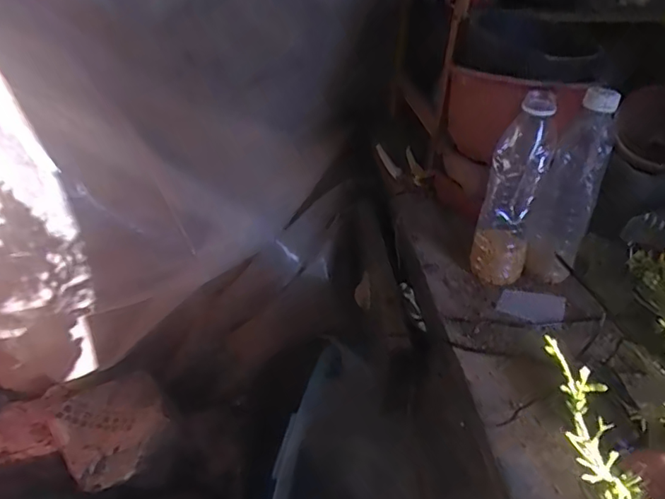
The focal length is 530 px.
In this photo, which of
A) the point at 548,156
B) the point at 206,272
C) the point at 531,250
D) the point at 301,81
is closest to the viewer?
the point at 548,156

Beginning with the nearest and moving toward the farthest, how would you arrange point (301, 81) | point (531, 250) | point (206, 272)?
1. point (531, 250)
2. point (206, 272)
3. point (301, 81)

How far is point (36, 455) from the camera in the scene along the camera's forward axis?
2.690 ft

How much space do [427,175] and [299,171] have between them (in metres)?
0.226

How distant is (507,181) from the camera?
1.798ft

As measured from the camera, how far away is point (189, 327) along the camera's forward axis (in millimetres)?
891

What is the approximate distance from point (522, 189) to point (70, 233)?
0.495 meters

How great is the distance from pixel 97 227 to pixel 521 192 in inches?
18.66

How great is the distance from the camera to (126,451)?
2.666 ft

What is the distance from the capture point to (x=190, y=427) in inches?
36.90

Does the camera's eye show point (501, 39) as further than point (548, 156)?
Yes

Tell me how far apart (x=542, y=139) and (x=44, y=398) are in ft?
2.835

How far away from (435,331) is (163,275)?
369 millimetres

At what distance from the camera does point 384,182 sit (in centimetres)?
81.0

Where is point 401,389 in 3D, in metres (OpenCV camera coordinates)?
(0.083, 0.167, 0.636)

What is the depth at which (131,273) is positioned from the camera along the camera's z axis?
691 mm

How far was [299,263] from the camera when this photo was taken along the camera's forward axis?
2.552 ft

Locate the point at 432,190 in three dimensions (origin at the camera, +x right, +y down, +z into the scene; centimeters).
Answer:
(13.3, -7.8, 70.9)

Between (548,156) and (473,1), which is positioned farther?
(473,1)

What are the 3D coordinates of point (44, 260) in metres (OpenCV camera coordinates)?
(-0.318, 0.012, 0.589)

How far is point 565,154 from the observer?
21.32 inches

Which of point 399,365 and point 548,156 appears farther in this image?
point 399,365

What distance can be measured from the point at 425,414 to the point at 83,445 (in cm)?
55.2
